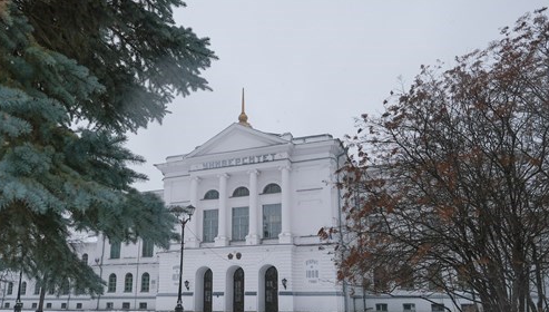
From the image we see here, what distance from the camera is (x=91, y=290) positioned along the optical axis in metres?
4.02

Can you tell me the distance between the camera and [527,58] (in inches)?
308

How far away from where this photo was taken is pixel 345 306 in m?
32.5

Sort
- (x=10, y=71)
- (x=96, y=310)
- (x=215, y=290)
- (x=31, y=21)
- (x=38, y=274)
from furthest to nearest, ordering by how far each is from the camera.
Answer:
(x=96, y=310), (x=215, y=290), (x=38, y=274), (x=31, y=21), (x=10, y=71)

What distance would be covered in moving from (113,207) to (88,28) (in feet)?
7.25

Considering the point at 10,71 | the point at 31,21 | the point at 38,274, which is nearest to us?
the point at 10,71

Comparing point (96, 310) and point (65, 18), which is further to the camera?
point (96, 310)

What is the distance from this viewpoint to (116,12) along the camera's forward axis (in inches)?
174

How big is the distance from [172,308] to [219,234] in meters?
6.82

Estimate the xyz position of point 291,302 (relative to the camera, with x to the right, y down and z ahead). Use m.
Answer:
(1.11, 10.10, 31.71)

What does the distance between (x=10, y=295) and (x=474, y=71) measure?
171 ft

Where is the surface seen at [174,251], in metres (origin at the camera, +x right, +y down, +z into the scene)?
(-7.95, 7.54, 35.77)

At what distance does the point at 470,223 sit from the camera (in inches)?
306

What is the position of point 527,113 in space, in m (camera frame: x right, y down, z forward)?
(4.20, -0.71, 8.13)

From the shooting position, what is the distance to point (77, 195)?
86.3 inches

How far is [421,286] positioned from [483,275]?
1.08 m

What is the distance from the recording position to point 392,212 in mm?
7898

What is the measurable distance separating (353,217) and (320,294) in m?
24.7

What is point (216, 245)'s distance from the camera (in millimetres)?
34736

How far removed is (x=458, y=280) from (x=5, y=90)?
8.17 m

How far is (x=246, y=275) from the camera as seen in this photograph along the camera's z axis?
3331cm

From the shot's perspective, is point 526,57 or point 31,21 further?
point 526,57
